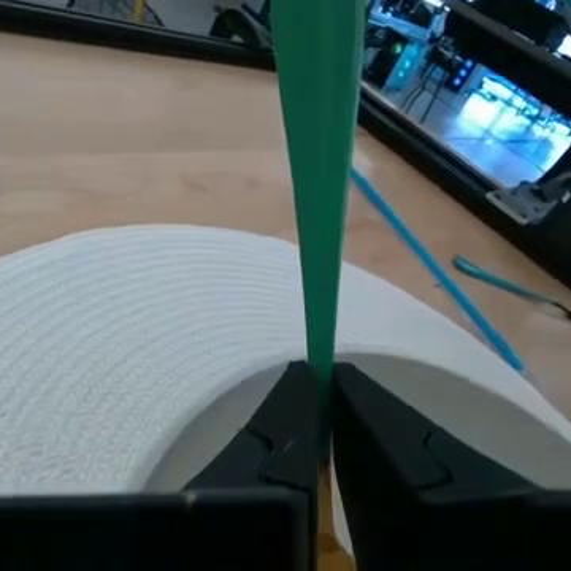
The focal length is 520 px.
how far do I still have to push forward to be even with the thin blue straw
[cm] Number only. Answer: 34.4
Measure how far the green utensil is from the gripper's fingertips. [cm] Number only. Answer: 6.3
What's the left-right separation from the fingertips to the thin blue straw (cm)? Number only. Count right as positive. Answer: 7.6
